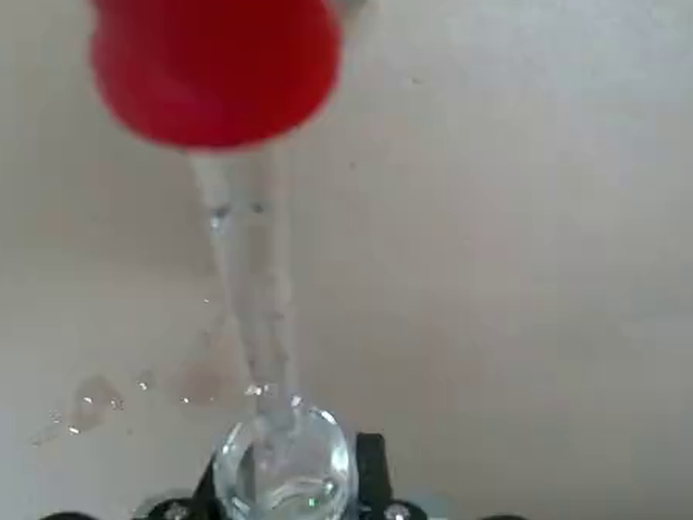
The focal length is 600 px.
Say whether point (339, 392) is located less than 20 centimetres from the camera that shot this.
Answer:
no
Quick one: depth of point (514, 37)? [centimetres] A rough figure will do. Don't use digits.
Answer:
thirty-two centimetres
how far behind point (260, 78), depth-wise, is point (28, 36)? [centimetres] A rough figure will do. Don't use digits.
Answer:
twenty-eight centimetres
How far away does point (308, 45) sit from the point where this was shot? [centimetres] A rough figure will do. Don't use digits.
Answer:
seven centimetres
